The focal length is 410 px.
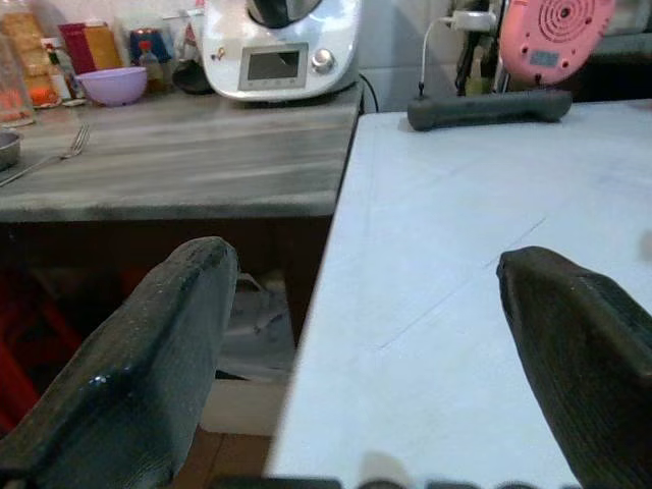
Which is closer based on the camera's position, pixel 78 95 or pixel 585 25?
pixel 585 25

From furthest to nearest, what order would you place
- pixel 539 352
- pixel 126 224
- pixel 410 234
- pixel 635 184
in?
pixel 126 224
pixel 635 184
pixel 410 234
pixel 539 352

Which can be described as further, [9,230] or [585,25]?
[585,25]

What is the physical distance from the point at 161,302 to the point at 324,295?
174 millimetres

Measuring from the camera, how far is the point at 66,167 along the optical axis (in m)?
0.508

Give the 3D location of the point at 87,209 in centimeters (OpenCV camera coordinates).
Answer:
(-23.0, -2.9, 39.6)

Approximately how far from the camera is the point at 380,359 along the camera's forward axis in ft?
0.630

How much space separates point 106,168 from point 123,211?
0.456ft

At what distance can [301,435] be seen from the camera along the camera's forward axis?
0.160 metres

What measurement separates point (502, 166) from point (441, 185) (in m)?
0.079

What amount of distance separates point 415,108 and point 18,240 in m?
0.480

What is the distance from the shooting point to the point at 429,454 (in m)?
0.148

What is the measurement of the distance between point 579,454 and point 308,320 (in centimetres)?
16.1

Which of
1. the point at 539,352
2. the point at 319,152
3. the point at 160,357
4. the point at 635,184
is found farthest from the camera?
the point at 319,152

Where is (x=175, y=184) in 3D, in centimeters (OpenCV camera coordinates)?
(-15.4, -5.6, 42.1)

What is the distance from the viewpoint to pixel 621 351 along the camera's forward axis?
0.201 feet

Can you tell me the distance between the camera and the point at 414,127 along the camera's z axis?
544 millimetres

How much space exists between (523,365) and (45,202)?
1.519 ft

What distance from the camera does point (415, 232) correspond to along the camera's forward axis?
0.975ft

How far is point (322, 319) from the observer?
22.1cm

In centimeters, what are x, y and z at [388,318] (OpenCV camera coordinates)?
(3.3, 4.2, 21.7)

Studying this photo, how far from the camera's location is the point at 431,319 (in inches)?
8.40
